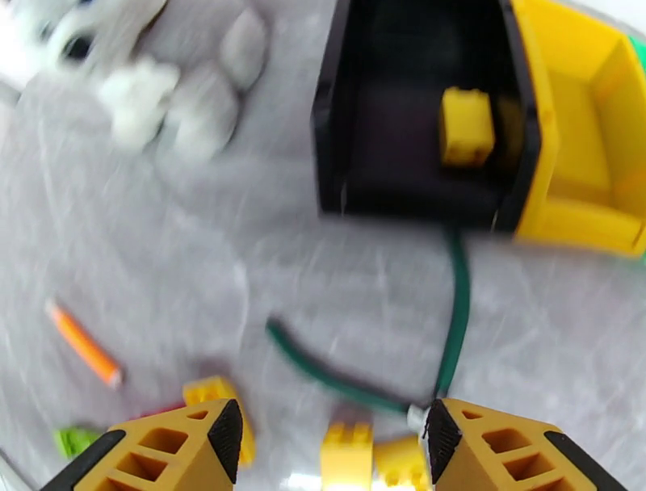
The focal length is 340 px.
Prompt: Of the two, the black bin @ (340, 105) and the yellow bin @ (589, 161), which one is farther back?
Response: the yellow bin

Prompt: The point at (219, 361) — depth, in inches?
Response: 9.0 in

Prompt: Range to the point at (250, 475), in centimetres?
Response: 21.1 cm

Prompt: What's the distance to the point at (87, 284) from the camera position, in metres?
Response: 0.259 m

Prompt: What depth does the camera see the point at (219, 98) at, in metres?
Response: 0.217 m

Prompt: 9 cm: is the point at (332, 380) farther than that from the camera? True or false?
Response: true

